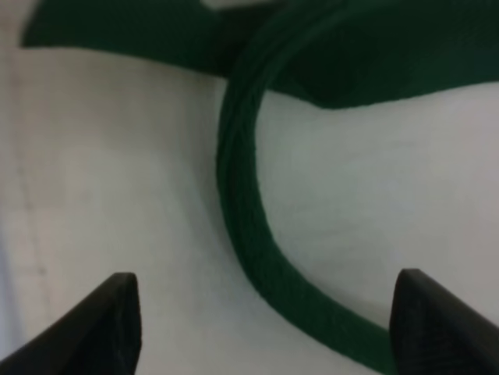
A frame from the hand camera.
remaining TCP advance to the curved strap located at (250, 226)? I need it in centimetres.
It's 6.6 centimetres.
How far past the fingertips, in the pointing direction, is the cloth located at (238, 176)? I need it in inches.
Close to 2.7 inches.
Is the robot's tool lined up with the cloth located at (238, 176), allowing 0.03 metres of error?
Yes
